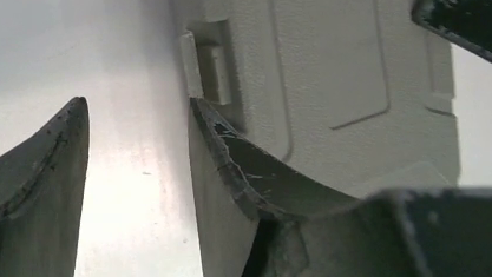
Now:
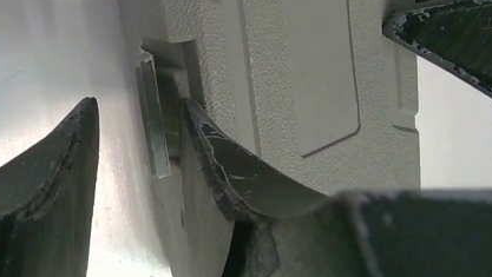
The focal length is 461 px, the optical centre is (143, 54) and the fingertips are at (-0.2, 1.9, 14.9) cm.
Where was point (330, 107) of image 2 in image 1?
[359, 85]
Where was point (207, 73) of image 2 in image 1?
[239, 48]
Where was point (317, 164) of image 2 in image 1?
[347, 137]
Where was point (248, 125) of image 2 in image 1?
[278, 95]
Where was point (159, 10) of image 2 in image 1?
out of view
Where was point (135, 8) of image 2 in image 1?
out of view
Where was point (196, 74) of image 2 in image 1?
[230, 49]
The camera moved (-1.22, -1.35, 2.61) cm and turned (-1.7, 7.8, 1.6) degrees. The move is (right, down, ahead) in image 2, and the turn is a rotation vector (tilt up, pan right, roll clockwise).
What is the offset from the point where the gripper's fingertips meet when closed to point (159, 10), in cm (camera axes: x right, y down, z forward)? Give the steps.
Match in image 1: out of view, so can't triangulate
Depth ≈ 15.5 cm
Right of the camera = (x − centre x) × depth ÷ focal length = (159 − 143) × 15.5 ÷ 461 = 0.5 cm
Down from the camera = (y − centre y) × depth ÷ focal length = (10 − 54) × 15.5 ÷ 461 = -1.5 cm
From the fingertips = (right, down, depth) − fingertips = (0.5, -1.5, 15.5) − (-0.2, 1.9, 14.9) = (0.7, -3.4, 0.6) cm
Between the fingers? no
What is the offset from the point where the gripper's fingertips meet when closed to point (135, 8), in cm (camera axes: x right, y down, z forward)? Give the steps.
Match in image 1: out of view, so can't triangulate
Depth ≈ 17.0 cm
Right of the camera = (x − centre x) × depth ÷ focal length = (135 − 143) × 17.0 ÷ 461 = -0.3 cm
Down from the camera = (y − centre y) × depth ÷ focal length = (8 − 54) × 17.0 ÷ 461 = -1.7 cm
From the fingertips = (right, down, depth) − fingertips = (-0.3, -1.7, 17.0) − (-0.2, 1.9, 14.9) = (-0.1, -3.6, 2.1) cm
Between the fingers? no
